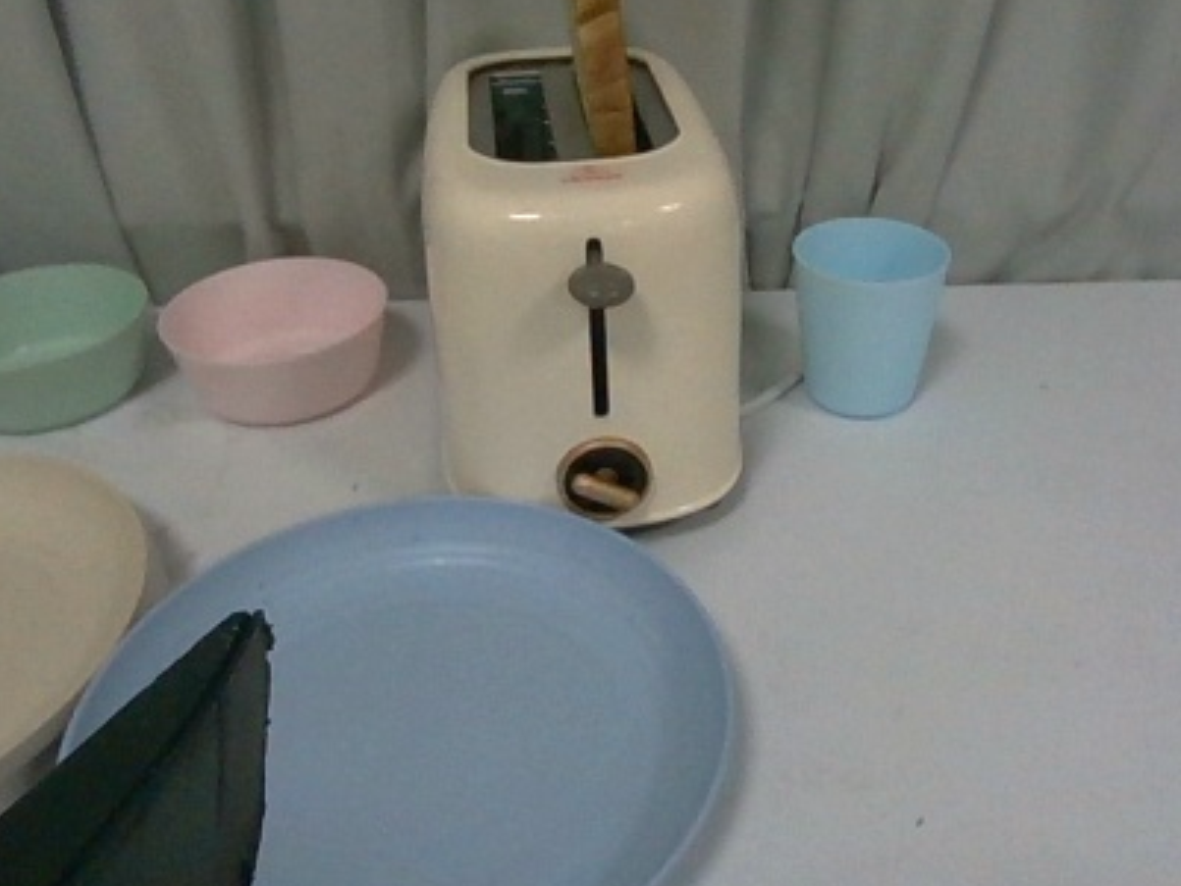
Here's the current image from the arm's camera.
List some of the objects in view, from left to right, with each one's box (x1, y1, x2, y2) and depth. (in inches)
- pink bowl: [156, 256, 386, 427]; 24.9 in
- cream toaster: [421, 50, 742, 527]; 16.7 in
- light blue cup: [792, 218, 951, 418]; 21.0 in

